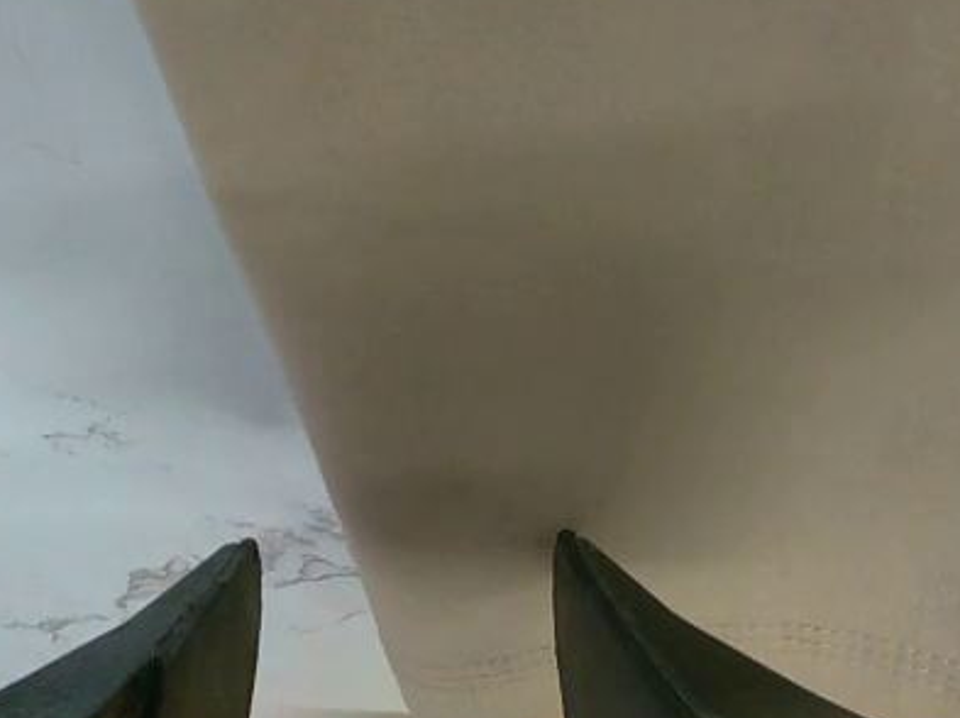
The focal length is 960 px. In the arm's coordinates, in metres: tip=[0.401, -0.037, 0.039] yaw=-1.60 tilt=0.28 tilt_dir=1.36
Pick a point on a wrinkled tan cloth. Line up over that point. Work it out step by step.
Wrinkled tan cloth: at (702, 208)
Going straight down, the gripper lands at: (435, 468)
Gap right in the image ≈ 0.032 m
Gap up in the image ≈ 0.055 m
Image right, in the arm's axes = (cos(yaw), sin(yaw)) = (cos(-1.60), sin(-1.60)) = (-0.029, -1.000)
Image up, in the arm's axes = (-sin(yaw), cos(yaw)) = (1.000, -0.029)
Move = gap right × image right + gap up × image up = 0.032 × (-0.029, -1.000) + 0.055 × (1.000, -0.029) = (0.054, -0.034) m
New position = tip + move = (0.401, -0.037) + (0.054, -0.034) = (0.455, -0.071) m
Length of the move = √(0.054² + (-0.034)²) = 0.064 m
Lined up before the move (within 0.02 m)? 0.064 ≥ 0.02, so no
